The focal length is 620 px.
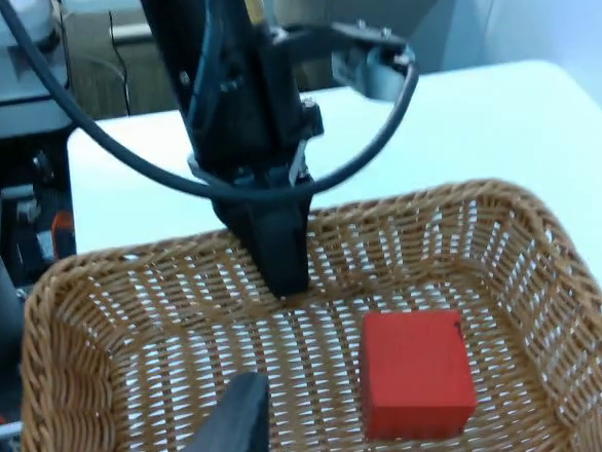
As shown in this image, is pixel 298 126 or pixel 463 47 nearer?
pixel 298 126

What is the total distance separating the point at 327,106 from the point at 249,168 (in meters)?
0.521

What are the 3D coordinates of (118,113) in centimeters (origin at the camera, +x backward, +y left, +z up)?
(-198.4, 57.3, 35.3)

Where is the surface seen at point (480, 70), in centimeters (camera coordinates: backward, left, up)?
(-90.8, -25.5, 22.1)

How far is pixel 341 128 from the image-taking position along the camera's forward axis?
798 millimetres

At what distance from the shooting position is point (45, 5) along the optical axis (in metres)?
1.522

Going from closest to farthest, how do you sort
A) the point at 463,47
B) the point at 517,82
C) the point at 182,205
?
the point at 182,205 → the point at 517,82 → the point at 463,47

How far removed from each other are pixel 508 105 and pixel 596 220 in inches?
8.43

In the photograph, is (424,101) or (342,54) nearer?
(342,54)

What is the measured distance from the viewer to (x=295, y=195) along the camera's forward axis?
319 millimetres

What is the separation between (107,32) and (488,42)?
5.245 ft

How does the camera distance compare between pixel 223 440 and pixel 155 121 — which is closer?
pixel 223 440

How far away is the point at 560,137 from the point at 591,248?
0.187m

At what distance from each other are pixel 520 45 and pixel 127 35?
1632mm

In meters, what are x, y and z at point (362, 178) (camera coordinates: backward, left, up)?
(-0.740, -0.072, 0.056)

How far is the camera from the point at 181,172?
2.380 feet

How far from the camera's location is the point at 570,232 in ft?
2.312

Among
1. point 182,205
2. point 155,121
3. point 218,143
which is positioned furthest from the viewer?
point 155,121

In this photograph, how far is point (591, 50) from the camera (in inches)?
33.80

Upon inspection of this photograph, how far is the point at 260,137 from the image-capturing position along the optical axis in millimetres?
324

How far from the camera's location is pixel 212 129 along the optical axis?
12.08 inches

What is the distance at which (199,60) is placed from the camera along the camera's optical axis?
296mm

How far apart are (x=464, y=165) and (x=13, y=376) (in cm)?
54.2
